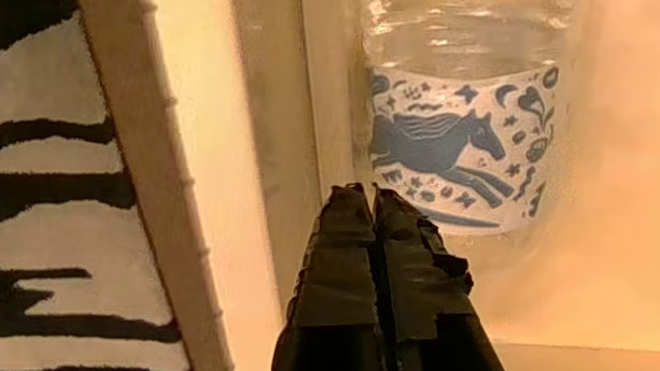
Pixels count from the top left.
The distance between the camera and the spot at 600,229 comes out to 299 mm.
The estimated depth of the spot at 591,75 from the camera is 265 mm.
From the lens, the spot at 650,69 is about 262 mm away.
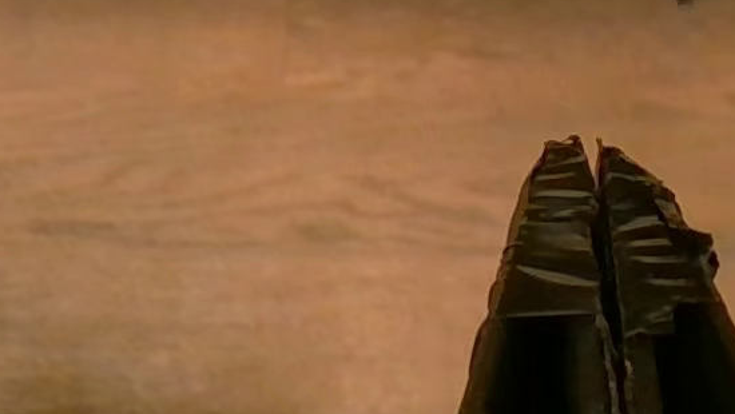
The distance between the camera and the spot at 495,59 comes out to 728 mm.
The estimated depth of the spot at 328,289 from the camera is 692 mm.
From the lens, the spot at 6,245 is about 736 mm away.
